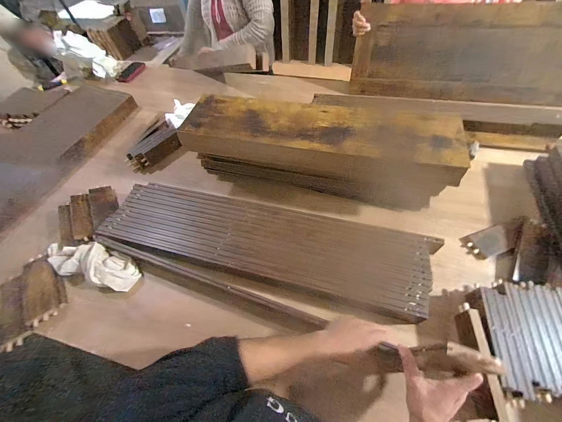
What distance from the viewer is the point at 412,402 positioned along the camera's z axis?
14.50 inches

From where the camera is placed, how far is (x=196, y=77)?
1.35m

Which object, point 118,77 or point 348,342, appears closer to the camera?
point 348,342

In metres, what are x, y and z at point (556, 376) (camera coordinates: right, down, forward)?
(0.478, 0.287, 0.422)

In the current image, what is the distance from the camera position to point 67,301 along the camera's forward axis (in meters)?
0.61

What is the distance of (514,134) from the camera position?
80.9 centimetres

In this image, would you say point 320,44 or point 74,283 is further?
point 320,44

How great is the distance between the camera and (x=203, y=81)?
4.406 feet

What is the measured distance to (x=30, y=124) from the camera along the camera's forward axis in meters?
0.96

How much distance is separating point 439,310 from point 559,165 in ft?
1.73

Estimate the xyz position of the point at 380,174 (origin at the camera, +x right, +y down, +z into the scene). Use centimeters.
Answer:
(27.8, -10.1, 67.8)

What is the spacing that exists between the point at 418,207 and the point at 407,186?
8.8cm

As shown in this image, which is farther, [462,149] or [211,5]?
[211,5]

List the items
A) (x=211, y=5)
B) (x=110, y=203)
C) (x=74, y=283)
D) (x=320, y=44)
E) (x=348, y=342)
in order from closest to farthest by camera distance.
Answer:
(x=348, y=342), (x=74, y=283), (x=110, y=203), (x=211, y=5), (x=320, y=44)

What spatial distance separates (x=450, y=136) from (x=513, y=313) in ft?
1.29

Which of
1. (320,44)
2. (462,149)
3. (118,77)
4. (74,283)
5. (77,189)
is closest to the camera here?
(462,149)

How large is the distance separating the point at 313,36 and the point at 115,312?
225.5cm

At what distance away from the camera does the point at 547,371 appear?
0.43 m

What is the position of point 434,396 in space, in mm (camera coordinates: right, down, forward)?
(227, 274, 361)

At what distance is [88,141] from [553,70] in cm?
171.3

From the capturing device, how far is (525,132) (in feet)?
2.62

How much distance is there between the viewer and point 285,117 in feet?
2.22

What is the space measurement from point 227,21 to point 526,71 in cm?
119.6
